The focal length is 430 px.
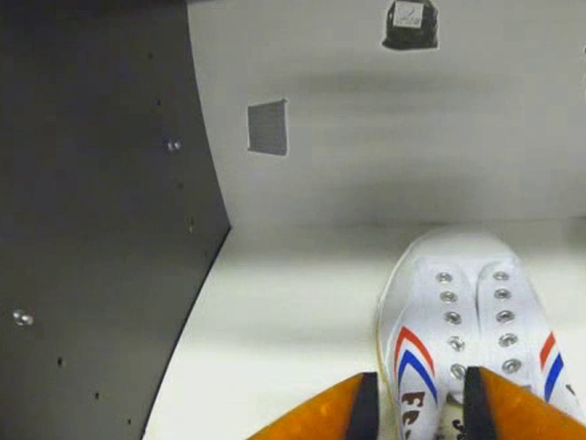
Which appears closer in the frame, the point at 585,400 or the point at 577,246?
the point at 585,400

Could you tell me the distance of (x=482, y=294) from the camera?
20.5cm

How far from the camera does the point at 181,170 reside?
291 mm

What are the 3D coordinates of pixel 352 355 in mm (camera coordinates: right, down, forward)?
(31, 92, 242)

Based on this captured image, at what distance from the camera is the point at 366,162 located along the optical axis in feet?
1.046

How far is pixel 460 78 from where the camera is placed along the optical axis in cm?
26.1

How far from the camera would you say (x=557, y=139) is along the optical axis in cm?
27.2

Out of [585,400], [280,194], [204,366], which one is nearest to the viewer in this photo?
[585,400]

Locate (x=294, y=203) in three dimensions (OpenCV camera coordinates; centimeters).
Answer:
(0.1, -1.6, 35.7)

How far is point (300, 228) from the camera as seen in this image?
37.0 centimetres

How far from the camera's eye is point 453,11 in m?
0.232

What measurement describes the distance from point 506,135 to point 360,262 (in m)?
0.156

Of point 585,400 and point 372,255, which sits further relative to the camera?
point 372,255

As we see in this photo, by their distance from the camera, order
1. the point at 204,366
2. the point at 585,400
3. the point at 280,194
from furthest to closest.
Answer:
the point at 280,194 > the point at 204,366 > the point at 585,400

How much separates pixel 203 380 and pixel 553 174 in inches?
12.23

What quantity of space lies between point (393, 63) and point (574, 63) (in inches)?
5.23

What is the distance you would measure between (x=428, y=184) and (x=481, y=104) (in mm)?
85

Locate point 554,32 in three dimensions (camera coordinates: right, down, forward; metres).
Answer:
(0.170, -0.146, 0.221)

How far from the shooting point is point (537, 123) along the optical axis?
0.269 metres

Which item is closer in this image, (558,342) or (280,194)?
(558,342)

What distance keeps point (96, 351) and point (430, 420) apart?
0.158m

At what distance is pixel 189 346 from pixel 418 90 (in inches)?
9.92

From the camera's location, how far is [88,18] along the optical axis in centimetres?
17.1
